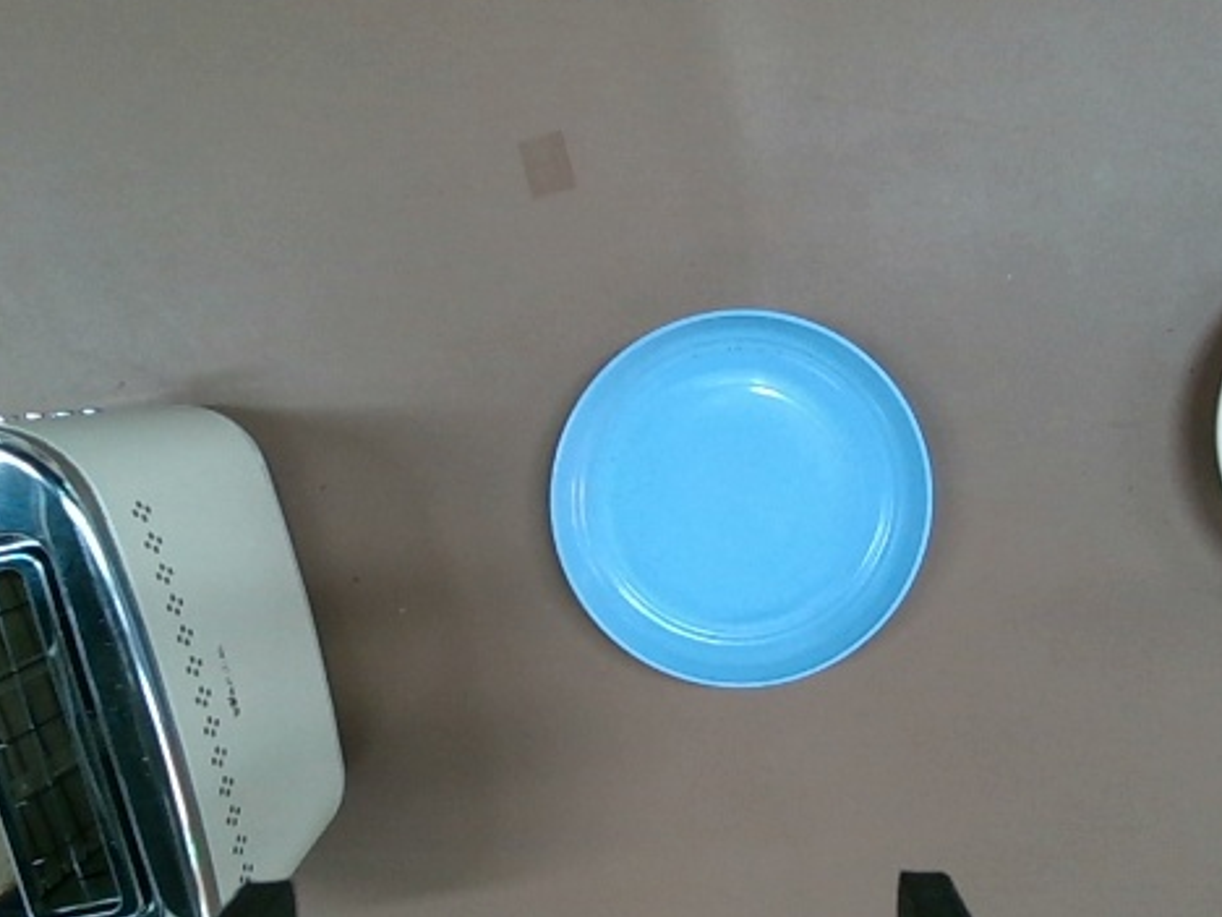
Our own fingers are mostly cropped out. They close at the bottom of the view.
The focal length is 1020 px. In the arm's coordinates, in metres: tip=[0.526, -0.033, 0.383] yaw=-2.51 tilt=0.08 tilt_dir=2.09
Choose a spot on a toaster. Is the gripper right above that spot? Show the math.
Toaster: pixel (95, 576)
Going straight down, the gripper lands at: (656, 512)
Gap right in the picture ≈ -0.203 m
Gap up in the picture ≈ 0.009 m, ignoring height (the point only appears below the landing spot because of the viewpoint)
Picture right, in the arm's axes = (cos(yaw), sin(yaw)) = (cos(-2.51), sin(-2.51)) = (-0.807, -0.590)
Picture up, in the arm's axes = (-sin(yaw), cos(yaw)) = (0.590, -0.807)
Move = gap right × picture right + gap up × picture up = -0.203 × (-0.807, -0.590) + 0.009 × (0.590, -0.807) = (0.169, 0.113) m
Goal = tip + move = (0.526, -0.033) + (0.169, 0.113) = (0.695, 0.080) m
Distance to move = √(0.169² + 0.113²) = 0.203 m
Lined up (within 0.02 m)? 0.203 ≥ 0.02, so no
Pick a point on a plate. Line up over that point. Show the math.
Plate: pixel (745, 476)
Going straight down, the gripper lands at: (656, 512)
Gap right in the picture ≈ 0.048 m
Gap up in the picture ≈ 0.018 m
Picture right, in the arm's axes = (cos(yaw), sin(yaw)) = (cos(-2.51), sin(-2.51)) = (-0.807, -0.590)
Picture up, in the arm's axes = (-sin(yaw), cos(yaw)) = (0.590, -0.807)
Move = gap right × picture right + gap up × picture up = 0.048 × (-0.807, -0.590) + 0.018 × (0.590, -0.807) = (-0.028, -0.043) m
Goal = tip + move = (0.526, -0.033) + (-0.028, -0.043) = (0.498, -0.076) m
Distance to move = √((-0.028)² + (-0.043)²) = 0.051 m
Lined up before the move (within 0.02 m)? 0.051 ≥ 0.02, so no
